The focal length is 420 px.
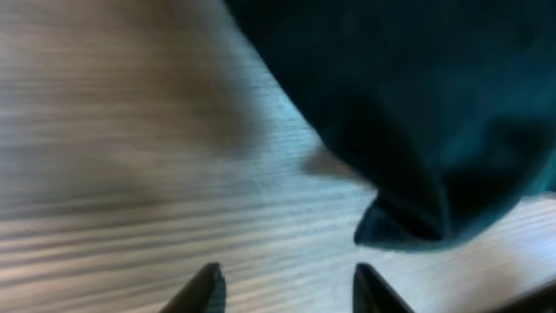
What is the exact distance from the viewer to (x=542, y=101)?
128 mm

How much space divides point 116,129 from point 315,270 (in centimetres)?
9.9

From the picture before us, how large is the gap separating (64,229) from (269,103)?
0.049 meters

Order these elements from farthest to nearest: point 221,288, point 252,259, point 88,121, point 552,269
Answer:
point 552,269, point 252,259, point 221,288, point 88,121

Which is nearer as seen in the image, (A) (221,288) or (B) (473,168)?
(A) (221,288)

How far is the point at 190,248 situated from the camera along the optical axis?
0.110 metres

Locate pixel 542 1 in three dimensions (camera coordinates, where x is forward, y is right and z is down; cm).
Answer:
(9.7, 6.4, -3.7)

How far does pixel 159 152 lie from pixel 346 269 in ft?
0.342

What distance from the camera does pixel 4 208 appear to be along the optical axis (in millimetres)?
77

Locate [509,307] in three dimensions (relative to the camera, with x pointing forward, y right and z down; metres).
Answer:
(0.400, 0.221, 0.143)

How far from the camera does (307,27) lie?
2.96 inches

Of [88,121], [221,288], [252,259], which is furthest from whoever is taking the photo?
[252,259]

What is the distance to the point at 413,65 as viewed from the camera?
0.093 meters

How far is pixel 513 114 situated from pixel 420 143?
0.127ft

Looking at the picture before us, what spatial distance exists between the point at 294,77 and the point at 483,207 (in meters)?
0.093

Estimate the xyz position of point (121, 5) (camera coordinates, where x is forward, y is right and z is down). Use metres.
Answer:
(0.059, -0.022, -0.021)

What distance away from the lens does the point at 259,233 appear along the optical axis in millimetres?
118

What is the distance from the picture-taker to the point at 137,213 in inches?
3.63

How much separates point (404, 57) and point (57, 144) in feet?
0.229

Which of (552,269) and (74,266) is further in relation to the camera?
(552,269)

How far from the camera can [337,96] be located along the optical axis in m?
0.090

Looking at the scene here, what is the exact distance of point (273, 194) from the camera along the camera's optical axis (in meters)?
0.108

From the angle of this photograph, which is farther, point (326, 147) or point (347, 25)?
point (326, 147)
